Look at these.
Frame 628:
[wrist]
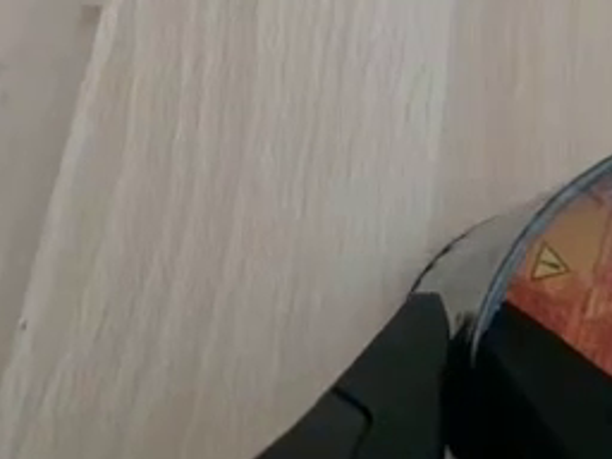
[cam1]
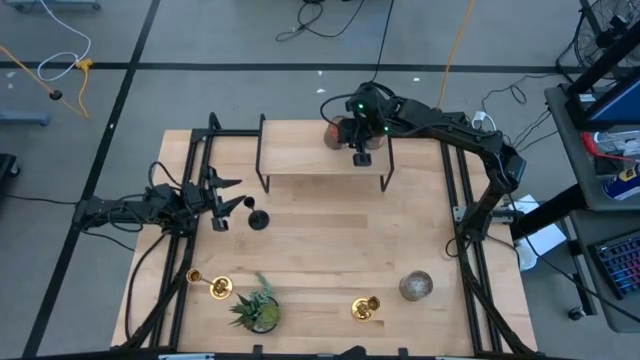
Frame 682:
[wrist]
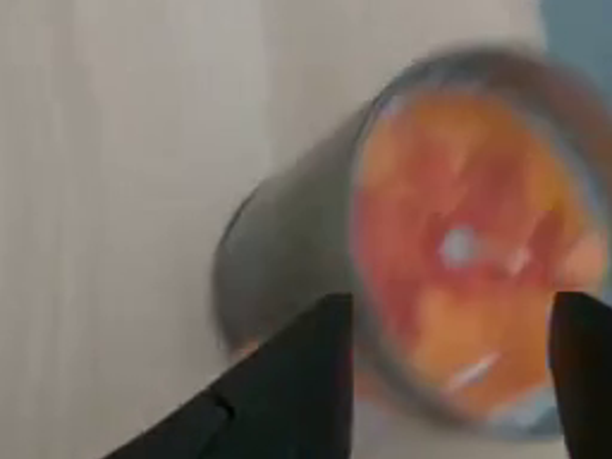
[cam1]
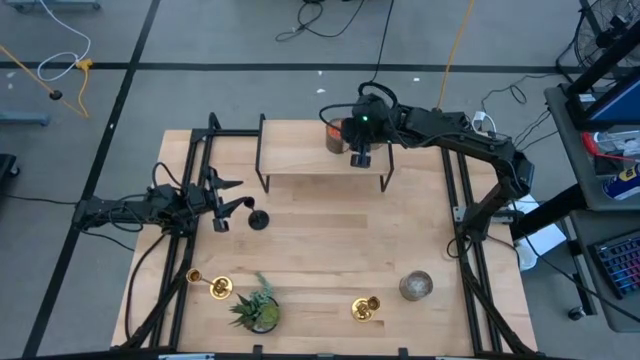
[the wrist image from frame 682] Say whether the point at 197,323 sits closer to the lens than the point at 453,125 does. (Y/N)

N

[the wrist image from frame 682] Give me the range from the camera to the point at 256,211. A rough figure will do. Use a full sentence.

The camera sees the point at 256,211 at a depth of 195 mm.

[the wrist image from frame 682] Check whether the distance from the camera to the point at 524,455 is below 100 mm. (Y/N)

N

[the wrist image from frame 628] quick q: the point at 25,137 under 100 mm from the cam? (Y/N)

N

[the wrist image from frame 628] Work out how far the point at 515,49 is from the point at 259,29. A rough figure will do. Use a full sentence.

A string stretched from the point at 515,49 to the point at 259,29 would measure 70 mm.

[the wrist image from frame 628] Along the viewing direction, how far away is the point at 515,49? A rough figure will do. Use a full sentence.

The range from the camera to the point at 515,49 is 207 mm.

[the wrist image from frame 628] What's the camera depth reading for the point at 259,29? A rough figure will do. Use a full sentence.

The point at 259,29 lies at roughly 192 mm from the camera.

